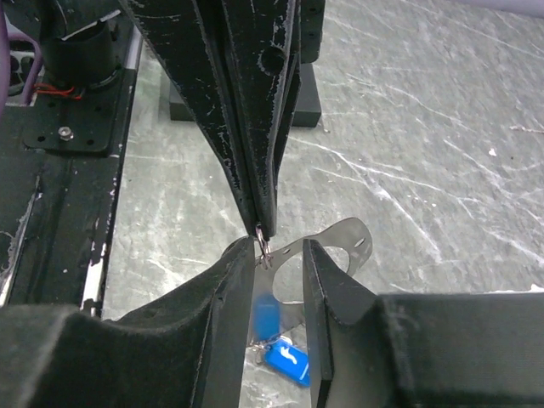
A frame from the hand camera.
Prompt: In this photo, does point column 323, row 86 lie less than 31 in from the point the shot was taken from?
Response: yes

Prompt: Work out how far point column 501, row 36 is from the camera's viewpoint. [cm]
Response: approx. 59.0 cm

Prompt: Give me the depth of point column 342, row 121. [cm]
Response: approx. 43.0 cm

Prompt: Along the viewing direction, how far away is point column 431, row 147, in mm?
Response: approx. 437 mm

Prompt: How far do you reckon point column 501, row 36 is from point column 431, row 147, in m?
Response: approx. 0.323 m

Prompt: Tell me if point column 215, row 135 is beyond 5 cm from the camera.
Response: yes

